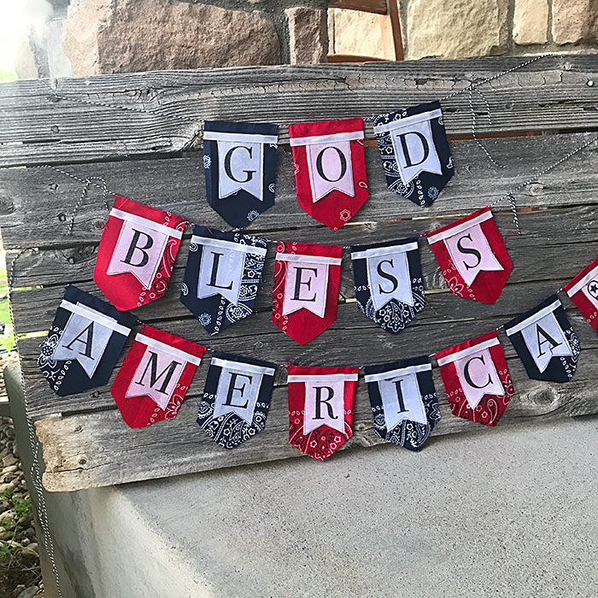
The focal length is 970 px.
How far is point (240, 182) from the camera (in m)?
1.443
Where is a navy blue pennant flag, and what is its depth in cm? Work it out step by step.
Pixel: (83, 342)
Edges: (57, 394), (103, 301)
Span in pixels = sqrt((103 - 57)**2 + (394 - 301)**2) = 104 px
Actual span ~ 15.2 cm
Distance from the camera = focal length * actual span / span in pixels = 970 * 15.2 / 104 = 141.8 cm
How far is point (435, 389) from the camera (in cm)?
156.3
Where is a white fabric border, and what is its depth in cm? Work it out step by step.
Pixel: (228, 245)
Edges: (191, 238), (266, 251)
Span in pixels = sqrt((266 - 191)**2 + (251 - 238)**2) = 76 px
Actual span ~ 11.3 cm
Distance from the camera = focal length * actual span / span in pixels = 970 * 11.3 / 76 = 144.2 cm
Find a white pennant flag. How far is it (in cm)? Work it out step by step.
Pixel: (139, 246)
Edges: (135, 277), (144, 218)
Span in pixels = sqrt((144 - 135)**2 + (277 - 218)**2) = 60 px
Actual span ~ 8.8 cm
Distance from the camera = focal length * actual span / span in pixels = 970 * 8.8 / 60 = 142.3 cm
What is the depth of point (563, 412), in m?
1.625
